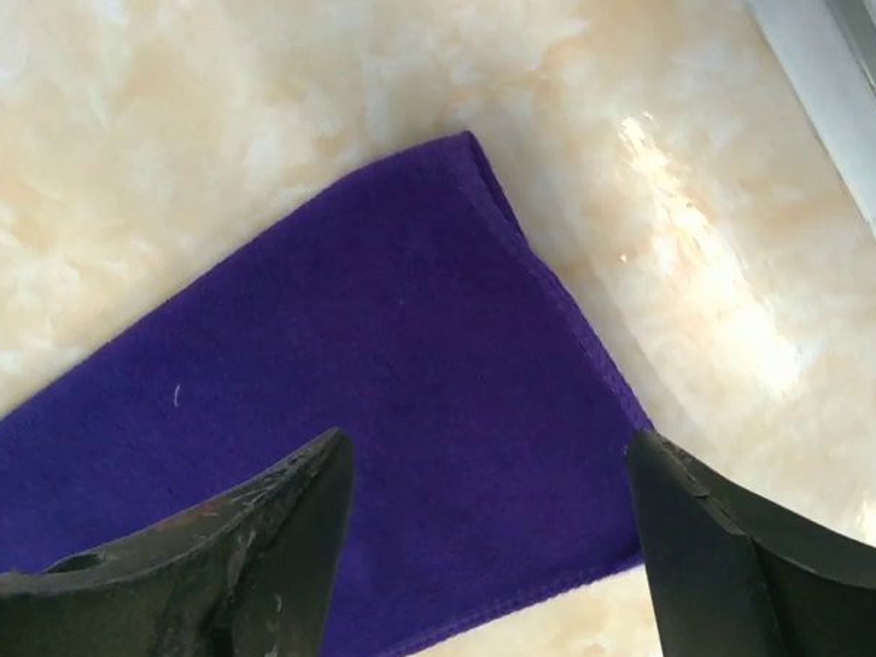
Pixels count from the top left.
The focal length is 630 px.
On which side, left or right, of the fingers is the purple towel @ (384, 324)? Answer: left
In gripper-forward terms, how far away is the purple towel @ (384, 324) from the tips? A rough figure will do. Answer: 5 centimeters
